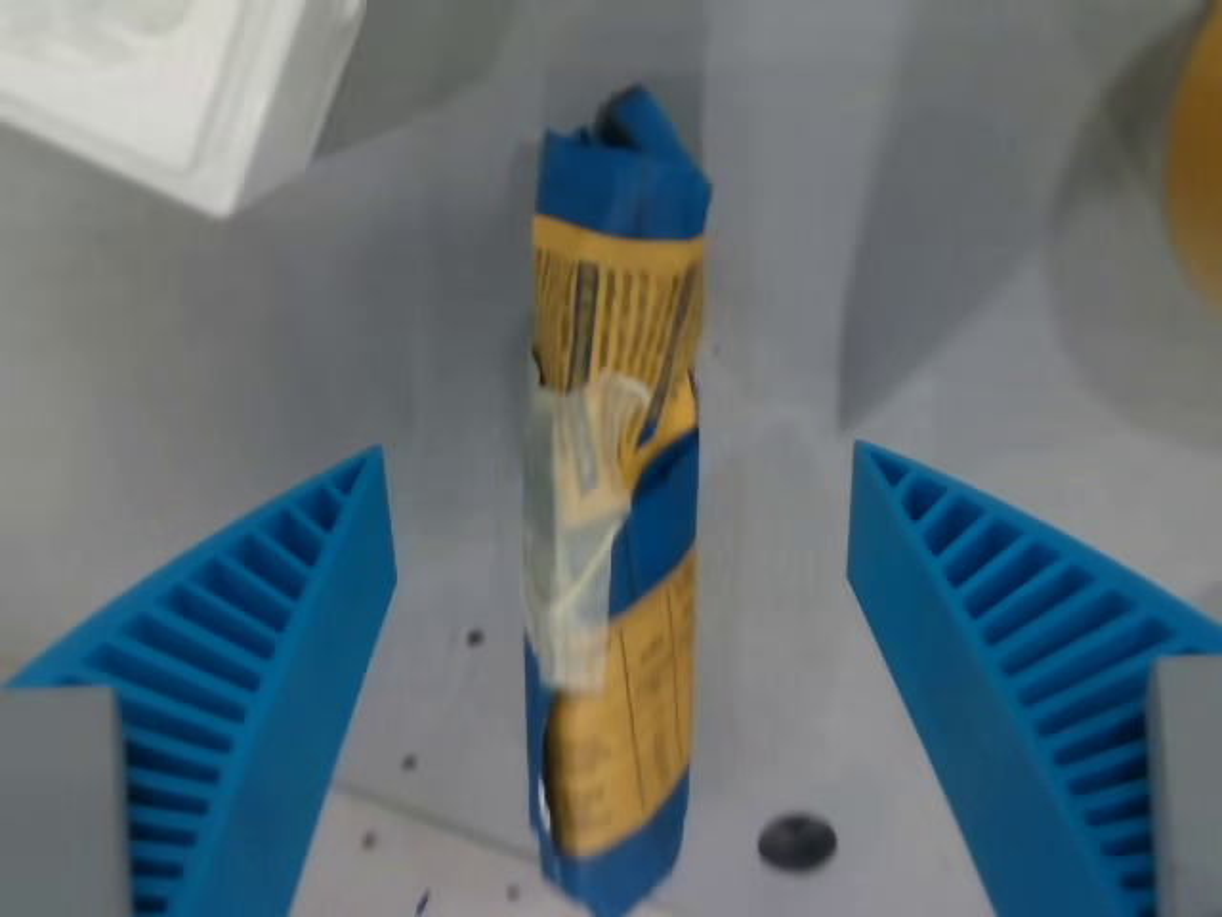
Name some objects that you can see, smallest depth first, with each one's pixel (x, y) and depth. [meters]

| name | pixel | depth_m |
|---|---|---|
| white plastic box | [212, 106] | 0.148 |
| blue and yellow wrapper | [623, 207] | 0.166 |

